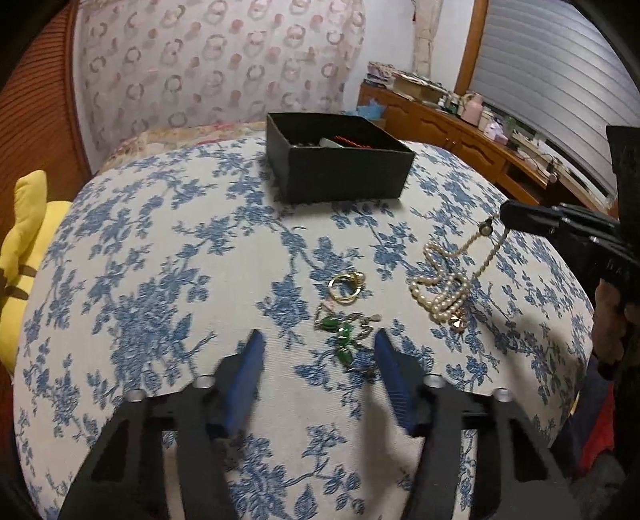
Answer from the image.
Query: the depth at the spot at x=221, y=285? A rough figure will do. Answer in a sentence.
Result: The depth is 15cm.
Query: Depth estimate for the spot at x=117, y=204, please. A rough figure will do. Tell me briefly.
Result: Around 20cm.
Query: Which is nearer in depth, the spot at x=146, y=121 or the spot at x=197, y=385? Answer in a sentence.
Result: The spot at x=197, y=385 is the nearer one.
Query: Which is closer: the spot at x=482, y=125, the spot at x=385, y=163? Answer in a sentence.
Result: The spot at x=385, y=163 is closest.
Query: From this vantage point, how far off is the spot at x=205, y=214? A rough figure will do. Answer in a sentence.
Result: I'd estimate 20cm.
